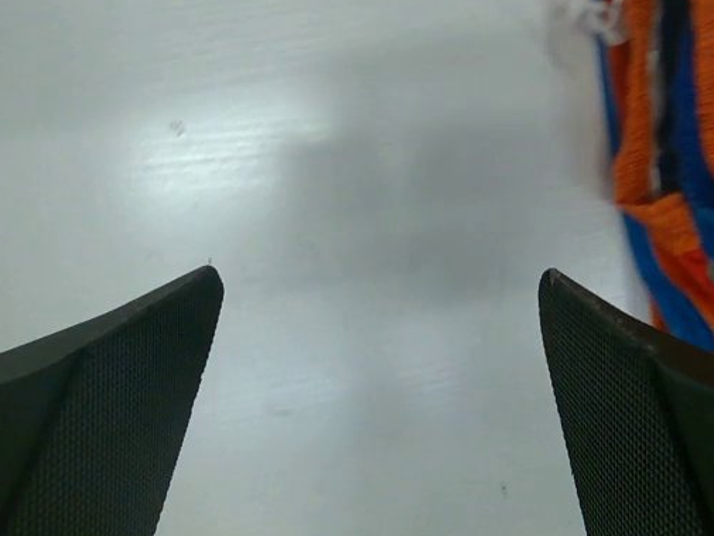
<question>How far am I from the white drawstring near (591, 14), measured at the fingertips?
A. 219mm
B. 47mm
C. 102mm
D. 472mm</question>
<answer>A. 219mm</answer>
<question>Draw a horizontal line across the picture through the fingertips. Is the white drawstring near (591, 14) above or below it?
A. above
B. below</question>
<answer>A. above</answer>
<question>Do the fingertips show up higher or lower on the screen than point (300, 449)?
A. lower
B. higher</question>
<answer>B. higher</answer>
